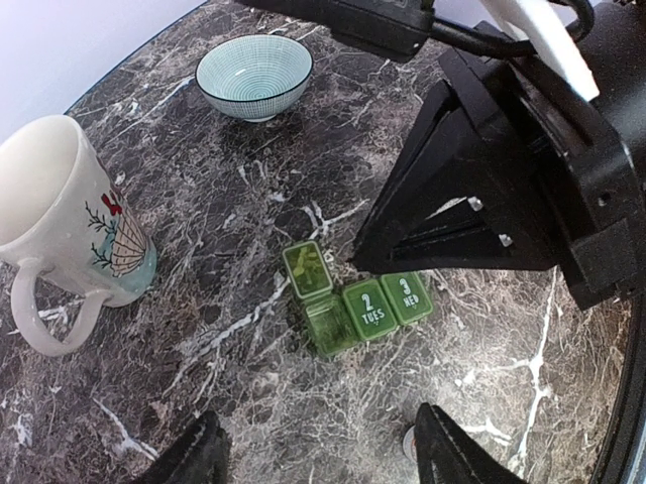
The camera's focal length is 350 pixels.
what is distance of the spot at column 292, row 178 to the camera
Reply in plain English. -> Looking through the camera, the spot at column 292, row 178 is about 0.31 m away.
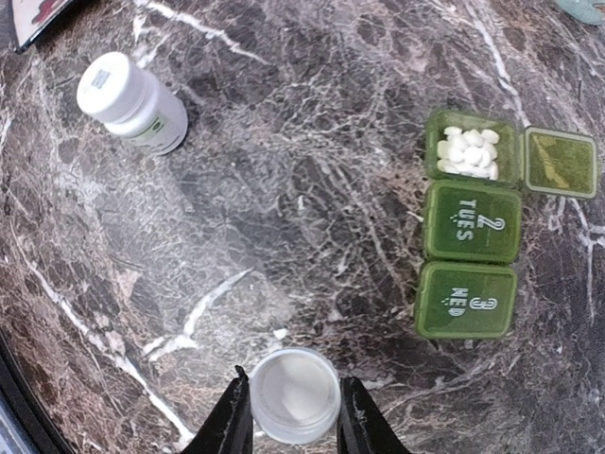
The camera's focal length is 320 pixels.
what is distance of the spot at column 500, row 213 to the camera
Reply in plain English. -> Looking through the camera, the spot at column 500, row 213 is about 0.10 m away.
